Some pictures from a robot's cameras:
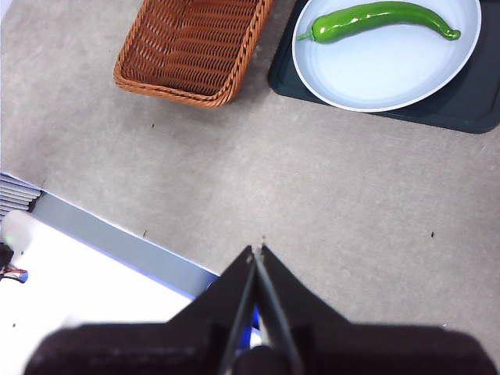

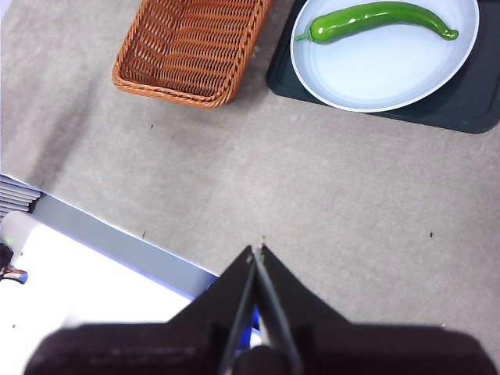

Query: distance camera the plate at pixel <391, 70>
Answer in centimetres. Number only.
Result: 40.7
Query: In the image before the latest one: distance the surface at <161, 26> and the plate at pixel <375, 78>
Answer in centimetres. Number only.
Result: 31.7
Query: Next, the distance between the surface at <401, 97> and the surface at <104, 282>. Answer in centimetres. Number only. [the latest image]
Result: 44.5
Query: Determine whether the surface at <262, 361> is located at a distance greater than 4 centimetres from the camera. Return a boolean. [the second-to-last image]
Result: true
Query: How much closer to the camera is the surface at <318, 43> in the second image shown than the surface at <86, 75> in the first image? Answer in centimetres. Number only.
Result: 16.3
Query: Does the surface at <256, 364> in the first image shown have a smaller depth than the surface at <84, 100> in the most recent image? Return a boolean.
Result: true
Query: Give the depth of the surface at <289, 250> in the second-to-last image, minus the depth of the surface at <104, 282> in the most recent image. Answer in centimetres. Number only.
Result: -8.5
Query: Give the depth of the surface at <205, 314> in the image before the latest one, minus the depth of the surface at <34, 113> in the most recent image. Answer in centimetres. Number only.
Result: -54.4
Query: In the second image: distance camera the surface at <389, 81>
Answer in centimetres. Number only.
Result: 40.5
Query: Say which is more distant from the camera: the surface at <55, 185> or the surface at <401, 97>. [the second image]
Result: surface at <55, 185>
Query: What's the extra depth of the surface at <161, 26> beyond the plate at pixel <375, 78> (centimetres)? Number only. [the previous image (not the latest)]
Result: 10.6
